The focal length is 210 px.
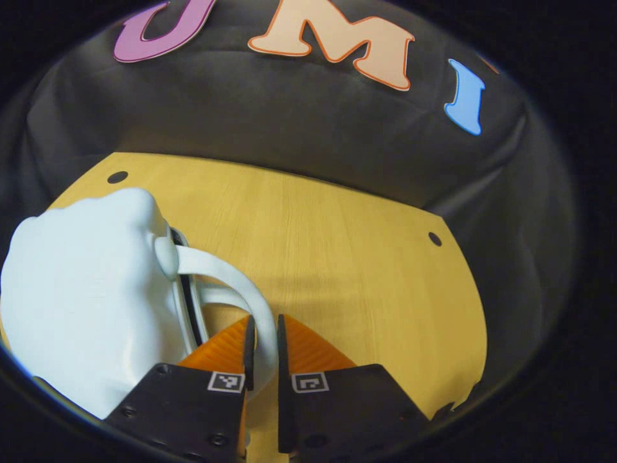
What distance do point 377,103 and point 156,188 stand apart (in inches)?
19.79

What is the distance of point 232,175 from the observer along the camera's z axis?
41.8 centimetres

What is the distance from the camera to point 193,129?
35.8cm

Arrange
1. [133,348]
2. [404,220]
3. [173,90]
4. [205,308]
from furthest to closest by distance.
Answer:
[404,220] → [173,90] → [205,308] → [133,348]

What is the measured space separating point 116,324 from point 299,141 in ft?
1.508

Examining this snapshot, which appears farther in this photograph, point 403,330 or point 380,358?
point 403,330

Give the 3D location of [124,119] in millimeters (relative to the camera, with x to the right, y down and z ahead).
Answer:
(-439, -336, 281)

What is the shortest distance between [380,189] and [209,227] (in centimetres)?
44.0

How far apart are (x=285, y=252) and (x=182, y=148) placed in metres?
0.386

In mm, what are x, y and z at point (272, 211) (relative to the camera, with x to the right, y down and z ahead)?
(-67, -42, 377)

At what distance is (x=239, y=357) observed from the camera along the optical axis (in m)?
0.083

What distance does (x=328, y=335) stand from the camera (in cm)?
24.3

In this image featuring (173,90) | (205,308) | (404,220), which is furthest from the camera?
(404,220)

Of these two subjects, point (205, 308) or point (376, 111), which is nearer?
point (205, 308)

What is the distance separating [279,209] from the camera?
386 mm

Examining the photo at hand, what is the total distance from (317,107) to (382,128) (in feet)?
0.493

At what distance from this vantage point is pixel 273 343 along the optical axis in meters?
0.123

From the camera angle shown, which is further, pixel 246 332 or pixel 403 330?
pixel 403 330

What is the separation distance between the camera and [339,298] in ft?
0.959

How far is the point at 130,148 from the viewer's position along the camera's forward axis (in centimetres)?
35.9

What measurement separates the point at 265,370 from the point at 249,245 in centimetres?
22.1

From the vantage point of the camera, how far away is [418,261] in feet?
1.389

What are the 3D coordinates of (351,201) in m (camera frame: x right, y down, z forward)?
(0.107, -0.082, 0.490)
